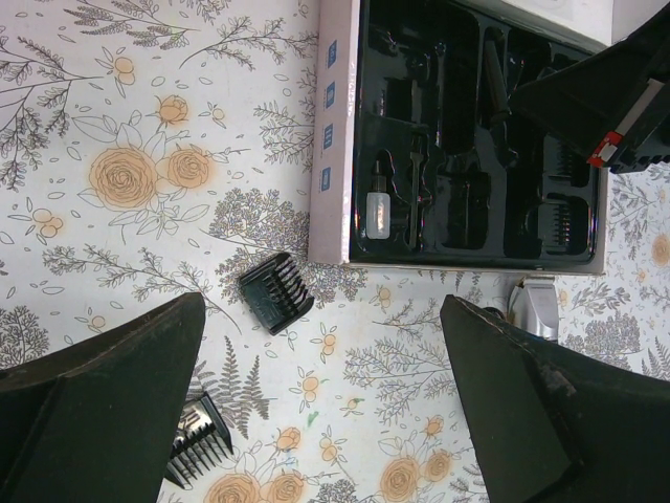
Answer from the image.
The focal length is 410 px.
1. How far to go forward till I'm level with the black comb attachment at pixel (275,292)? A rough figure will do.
Approx. 9 centimeters.
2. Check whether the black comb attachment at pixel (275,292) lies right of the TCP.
No.
